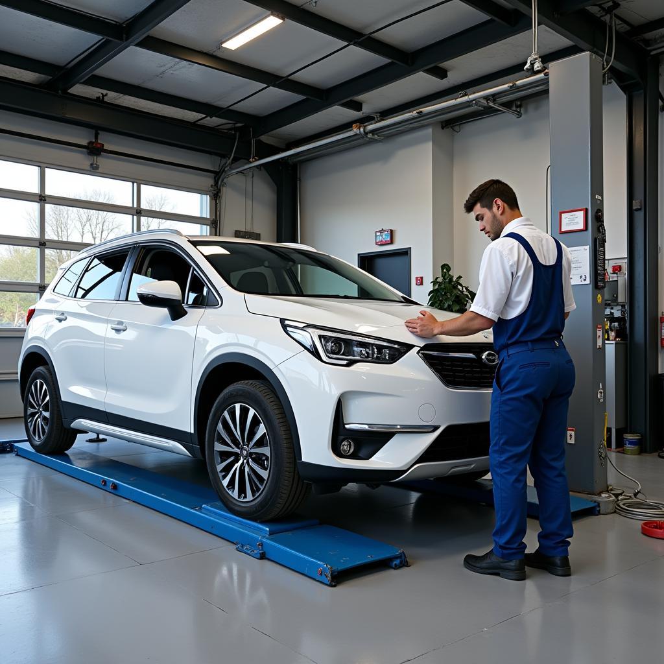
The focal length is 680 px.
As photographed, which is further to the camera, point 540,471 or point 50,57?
point 50,57

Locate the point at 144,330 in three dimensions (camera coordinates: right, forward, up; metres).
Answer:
(-1.07, 3.87, 0.01)

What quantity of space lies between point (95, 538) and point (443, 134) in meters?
7.39

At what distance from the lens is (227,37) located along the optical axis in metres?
7.32

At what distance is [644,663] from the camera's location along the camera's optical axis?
6.98 ft

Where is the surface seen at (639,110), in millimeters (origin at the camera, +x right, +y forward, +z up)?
(3074, 6789, 2217)

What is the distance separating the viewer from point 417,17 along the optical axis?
22.3 ft

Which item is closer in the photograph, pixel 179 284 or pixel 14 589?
pixel 14 589

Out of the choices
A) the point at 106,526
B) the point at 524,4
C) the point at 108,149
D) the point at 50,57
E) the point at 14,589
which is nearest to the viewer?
the point at 14,589

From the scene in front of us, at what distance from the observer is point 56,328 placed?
4.84m

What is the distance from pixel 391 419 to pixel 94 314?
2410 mm

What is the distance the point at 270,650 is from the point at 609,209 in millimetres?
6511

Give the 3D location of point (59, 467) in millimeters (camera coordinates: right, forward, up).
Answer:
(-1968, 4895, -976)

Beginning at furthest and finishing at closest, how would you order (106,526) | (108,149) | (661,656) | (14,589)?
1. (108,149)
2. (106,526)
3. (14,589)
4. (661,656)

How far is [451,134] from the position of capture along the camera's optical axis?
9266 mm

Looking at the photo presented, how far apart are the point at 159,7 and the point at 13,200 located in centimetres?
354

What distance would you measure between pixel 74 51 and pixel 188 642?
7.40 m

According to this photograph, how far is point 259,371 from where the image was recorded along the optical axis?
319 centimetres

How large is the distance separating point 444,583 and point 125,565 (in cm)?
137

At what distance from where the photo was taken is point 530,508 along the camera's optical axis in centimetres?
379

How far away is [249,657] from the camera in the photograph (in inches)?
83.8

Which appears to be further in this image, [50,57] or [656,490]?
[50,57]

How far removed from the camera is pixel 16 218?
8711 millimetres
